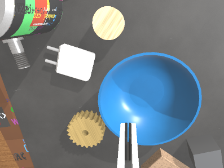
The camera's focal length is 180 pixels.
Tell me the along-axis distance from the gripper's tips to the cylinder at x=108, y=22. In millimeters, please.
93

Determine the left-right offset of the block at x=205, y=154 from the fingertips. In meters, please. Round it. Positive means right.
+0.11

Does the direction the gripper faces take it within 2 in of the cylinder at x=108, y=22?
no

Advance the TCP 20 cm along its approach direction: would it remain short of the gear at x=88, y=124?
no

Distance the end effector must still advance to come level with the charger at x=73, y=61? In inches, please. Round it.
4

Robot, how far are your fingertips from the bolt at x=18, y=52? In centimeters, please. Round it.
19

